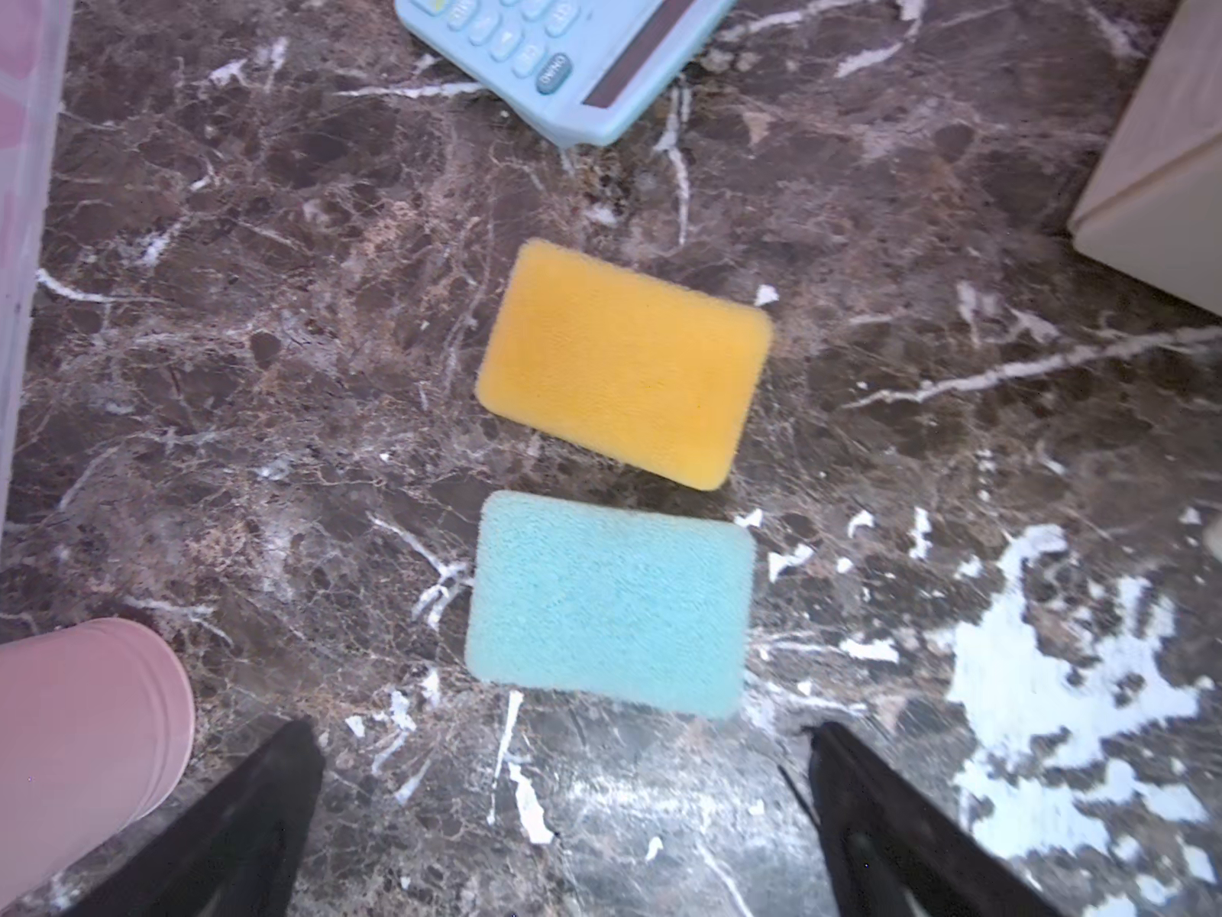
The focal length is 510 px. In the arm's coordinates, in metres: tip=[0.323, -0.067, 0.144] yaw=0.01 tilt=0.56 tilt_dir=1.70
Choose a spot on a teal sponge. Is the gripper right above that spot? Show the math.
Teal sponge: at (611, 604)
Where the gripper would land: (583, 619)
Error right in the picture ≈ 0.011 m
Error up in the picture ≈ 0.006 m
Picture right, in the arm's axes = (cos(yaw), sin(yaw)) = (cos(0.01), sin(0.01)) = (1.000, 0.010)
Picture up, in the arm's axes = (-sin(yaw), cos(yaw)) = (-0.010, 1.000)
Move = error right * picture right + error up * picture up = 0.011 * (1.000, 0.010) + 0.006 * (-0.010, 1.000) = (0.011, 0.006) m
Goal = tip + move = (0.323, -0.067) + (0.011, 0.006) = (0.334, -0.061) m
Distance to move = sqrt(0.011^2 + 0.006^2) = 0.013 m
Lined up (within 0.02 m)? 0.013 < 0.02, so yes
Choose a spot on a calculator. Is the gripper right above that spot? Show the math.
Calculator: at (560, 56)
Where the gripper would land: (583, 619)
Error right in the picture ≈ -0.008 m
Error up in the picture ≈ 0.220 m
Picture right, in the arm's axes = (cos(yaw), sin(yaw)) = (cos(0.01), sin(0.01)) = (1.000, 0.010)
Picture up, in the arm's axes = (-sin(yaw), cos(yaw)) = (-0.010, 1.000)
Move = error right * picture right + error up * picture up = -0.008 * (1.000, 0.010) + 0.220 * (-0.010, 1.000) = (-0.010, 0.220) m
Goal = tip + move = (0.323, -0.067) + (-0.010, 0.220) = (0.313, 0.153) m
Distance to move = sqrt((-0.010)^2 + 0.220^2) = 0.220 m
Lined up (within 0.02 m)? 0.220 >= 0.02, so no
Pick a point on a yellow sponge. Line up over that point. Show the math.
Yellow sponge: at (622, 361)
Where the gripper would land: (583, 619)
Error right in the picture ≈ 0.017 m
Error up in the picture ≈ 0.096 m
Picture right, in the arm's axes = (cos(yaw), sin(yaw)) = (cos(0.01), sin(0.01)) = (1.000, 0.010)
Picture up, in the arm's axes = (-sin(yaw), cos(yaw)) = (-0.010, 1.000)
Move = error right * picture right + error up * picture up = 0.017 * (1.000, 0.010) + 0.096 * (-0.010, 1.000) = (0.016, 0.096) m
Goal = tip + move = (0.323, -0.067) + (0.016, 0.096) = (0.339, 0.029) m
Distance to move = sqrt(0.016^2 + 0.096^2) = 0.097 m
Lined up before the move (within 0.02 m)? 0.097 >= 0.02, so no
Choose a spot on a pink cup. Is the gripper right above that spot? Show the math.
Pink cup: at (4, 738)
Where the gripper would land: (583, 619)
Error right in the picture ≈ -0.194 m
Error up in the picture ≈ -0.031 m
Picture right, in the arm's axes = (cos(yaw), sin(yaw)) = (cos(0.01), sin(0.01)) = (1.000, 0.010)
Picture up, in the arm's axes = (-sin(yaw), cos(yaw)) = (-0.010, 1.000)
Move = error right * picture right + error up * picture up = -0.194 * (1.000, 0.010) + (-0.031) * (-0.010, 1.000) = (-0.194, -0.033) m
Goal = tip + move = (0.323, -0.067) + (-0.194, -0.033) = (0.129, -0.100) m
Distance to move = sqrt((-0.194)^2 + (-0.033)^2) = 0.197 m
Lined up (within 0.02 m)? 0.197 >= 0.02, so no
